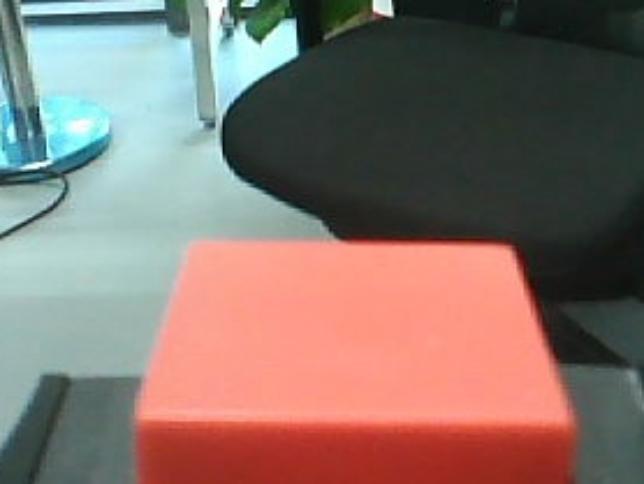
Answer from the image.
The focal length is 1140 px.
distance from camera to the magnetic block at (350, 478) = 3 inches.
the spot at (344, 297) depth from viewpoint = 4 inches.
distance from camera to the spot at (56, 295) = 70 inches.
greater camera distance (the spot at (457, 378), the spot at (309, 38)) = The spot at (309, 38).
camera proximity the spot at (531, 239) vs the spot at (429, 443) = The spot at (429, 443).
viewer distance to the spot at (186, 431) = 3 inches.
